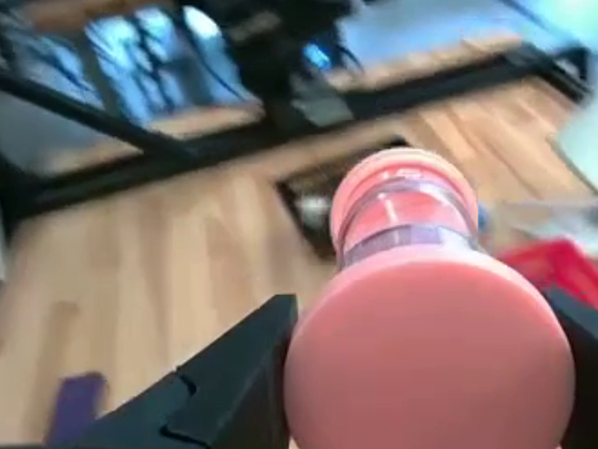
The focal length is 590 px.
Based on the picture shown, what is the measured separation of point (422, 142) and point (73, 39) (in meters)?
1.272

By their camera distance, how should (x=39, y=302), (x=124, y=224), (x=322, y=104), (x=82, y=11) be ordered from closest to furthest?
(x=39, y=302)
(x=124, y=224)
(x=322, y=104)
(x=82, y=11)

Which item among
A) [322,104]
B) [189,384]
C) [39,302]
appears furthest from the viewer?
[322,104]

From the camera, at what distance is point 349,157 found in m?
0.711

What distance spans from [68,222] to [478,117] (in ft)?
1.768

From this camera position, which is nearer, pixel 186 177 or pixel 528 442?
pixel 528 442

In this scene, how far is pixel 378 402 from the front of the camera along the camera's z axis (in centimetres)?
9.1

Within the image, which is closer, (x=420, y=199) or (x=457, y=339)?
(x=457, y=339)

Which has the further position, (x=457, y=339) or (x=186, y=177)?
(x=186, y=177)

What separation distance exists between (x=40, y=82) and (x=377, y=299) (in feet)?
2.387

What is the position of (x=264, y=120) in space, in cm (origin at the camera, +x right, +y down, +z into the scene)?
(-4.4, -14.0, 81.1)

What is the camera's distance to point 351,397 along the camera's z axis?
91 millimetres

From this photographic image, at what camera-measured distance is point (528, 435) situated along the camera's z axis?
0.293 feet

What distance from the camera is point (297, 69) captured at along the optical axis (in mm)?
756

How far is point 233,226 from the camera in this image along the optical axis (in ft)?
2.260

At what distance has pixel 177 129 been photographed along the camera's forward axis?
874 millimetres

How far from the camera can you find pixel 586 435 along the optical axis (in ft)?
0.274

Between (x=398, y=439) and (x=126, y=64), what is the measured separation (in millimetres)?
2780

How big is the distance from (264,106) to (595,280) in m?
0.473

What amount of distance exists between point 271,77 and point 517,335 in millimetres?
683

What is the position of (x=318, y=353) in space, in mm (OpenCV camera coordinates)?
(3, 20, 90)

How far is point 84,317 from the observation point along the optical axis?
62.5 cm

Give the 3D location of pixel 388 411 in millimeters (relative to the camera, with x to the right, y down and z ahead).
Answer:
(14, 29, 91)
